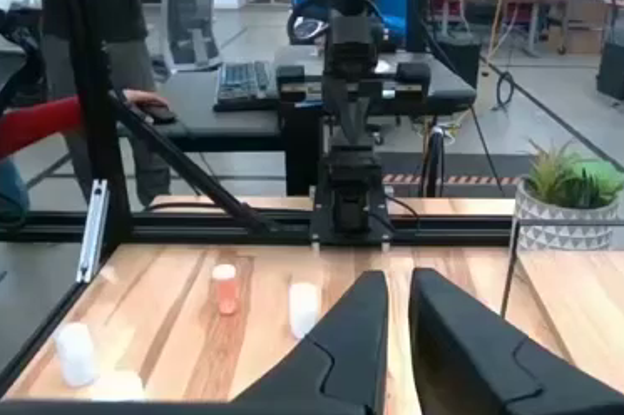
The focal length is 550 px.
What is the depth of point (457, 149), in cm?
345.0
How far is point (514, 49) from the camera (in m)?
5.46
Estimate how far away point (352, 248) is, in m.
0.84
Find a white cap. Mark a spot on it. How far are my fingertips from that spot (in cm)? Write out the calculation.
Where the fingertips would meet: at (401, 294), depth ≈ 10.9 cm
White cap: at (76, 348), depth ≈ 56.7 cm
Forward = object depth − fingertip depth = 56.7 − 10.9 = 45.8 cm
Right of the fingertips ≈ -29.6 cm
Down from the fingertips ≈ 13.6 cm
Straight-line distance = √(forward² + right² + down²) = √(45.8² + (-29.6)² + 13.6²) = 56.2 cm
